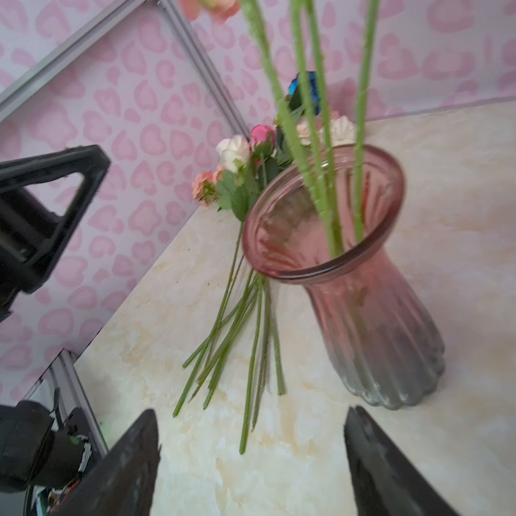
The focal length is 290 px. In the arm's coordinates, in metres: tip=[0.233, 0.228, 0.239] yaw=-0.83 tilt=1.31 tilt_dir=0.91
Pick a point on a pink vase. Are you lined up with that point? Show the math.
Pink vase: at (383, 341)
Going straight down, the gripper lands at: (395, 512)
Error right in the image ≈ 0.040 m (measured in the arm's xy plane; from this camera angle, the point appears left of the landing spot)
Error up in the image ≈ 0.080 m
Image right, in the arm's axes = (cos(yaw), sin(yaw)) = (cos(-0.83), sin(-0.83)) = (0.675, -0.738)
Image up, in the arm's axes = (-sin(yaw), cos(yaw)) = (0.738, 0.675)
Move = error right × image right + error up × image up = 0.040 × (0.675, -0.738) + 0.080 × (0.738, 0.675) = (0.086, 0.024) m
New position = tip + move = (0.233, 0.228) + (0.086, 0.024) = (0.319, 0.252) m
Length of the move = √(0.086² + 0.024²) = 0.089 m
Lined up (within 0.02 m)? 0.089 ≥ 0.02, so no
